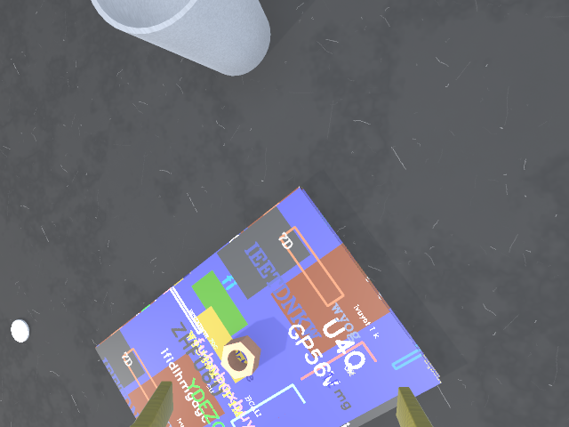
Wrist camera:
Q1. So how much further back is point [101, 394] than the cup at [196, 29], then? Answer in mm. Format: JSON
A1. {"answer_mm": 147}

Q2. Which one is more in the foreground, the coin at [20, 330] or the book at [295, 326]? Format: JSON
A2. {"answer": "book"}

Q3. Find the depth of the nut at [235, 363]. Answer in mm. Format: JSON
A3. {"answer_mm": 279}

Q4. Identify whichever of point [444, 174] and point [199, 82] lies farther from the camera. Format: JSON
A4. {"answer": "point [199, 82]"}

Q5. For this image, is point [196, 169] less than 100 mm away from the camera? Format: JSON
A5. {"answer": false}

